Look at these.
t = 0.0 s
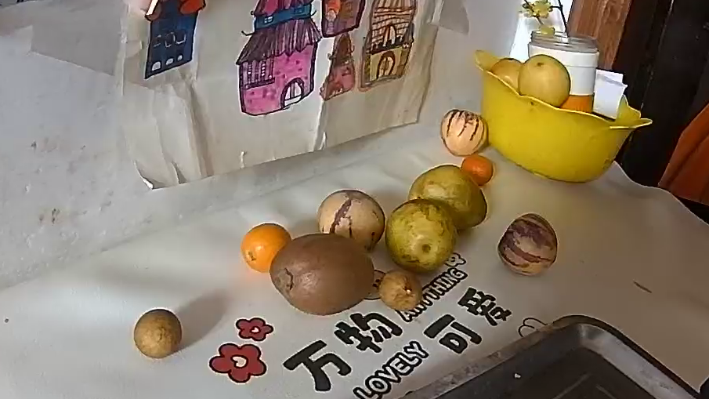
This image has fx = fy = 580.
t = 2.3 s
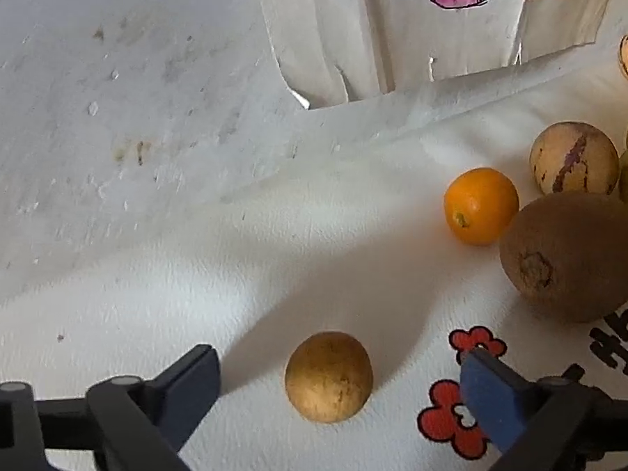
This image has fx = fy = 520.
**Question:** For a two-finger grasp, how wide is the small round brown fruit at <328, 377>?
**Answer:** 3cm.

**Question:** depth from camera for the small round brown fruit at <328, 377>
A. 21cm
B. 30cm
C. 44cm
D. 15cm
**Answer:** D

